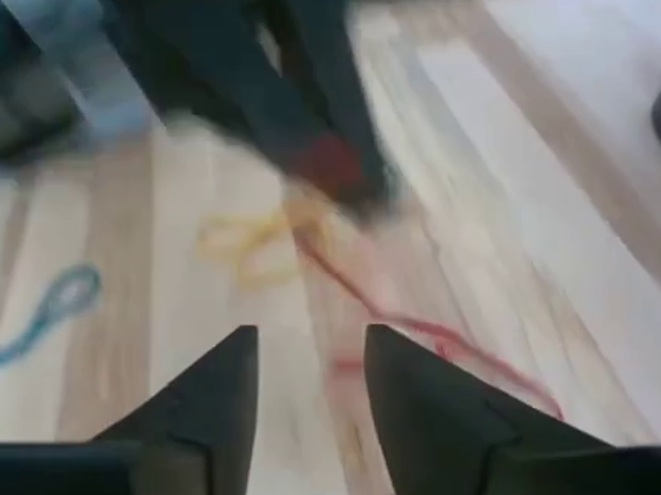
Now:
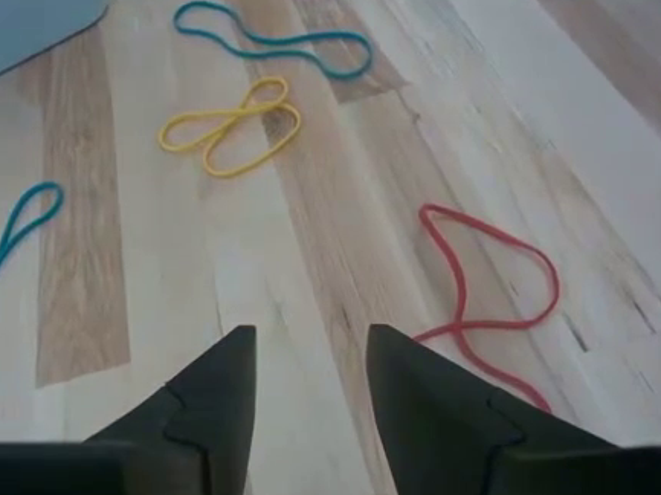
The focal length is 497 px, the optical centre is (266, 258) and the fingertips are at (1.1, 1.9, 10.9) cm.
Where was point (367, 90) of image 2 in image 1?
[393, 218]
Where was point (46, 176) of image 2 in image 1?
[85, 262]
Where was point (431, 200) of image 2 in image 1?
[445, 326]
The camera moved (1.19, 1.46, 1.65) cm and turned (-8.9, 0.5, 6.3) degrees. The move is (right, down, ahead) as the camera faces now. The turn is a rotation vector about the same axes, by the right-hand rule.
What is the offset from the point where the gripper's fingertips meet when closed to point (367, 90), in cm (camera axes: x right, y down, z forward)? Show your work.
Same point in image 1: (393, 218)
Lens distortion: small
Without the rotation = (393, 218) rotated by (8.9, -0.5, -6.3) degrees = (382, 125)
Disparity in y = 125 - 90 = 35 px
Pixels from centre = 125 - 258 = -133 px
Depth = (focal length × move down - pixels from centre × move ahead) / disparity = (497 × 1.46 - (-133) × 1.65) / 35 = (725.62 - (-219.45)) / 35 = 945.07 / 35 = 27.0 cm
Right of the camera = (x - centre x) × depth / focal length = (367 - 266) × 27.0 / 497 = 5.5 cm
Down from the camera = (y - centre y) × depth / focal length = (90 - 258) × 27.0 / 497 = -9.1 cm
From the fingertips = (right, down, depth) - fingertips = (5.5, -9.1, 27.0) - (1.1, 1.9, 10.9) = (4.4, -11.0, 16.1) cm
Would closing now pinch that exact spot? no
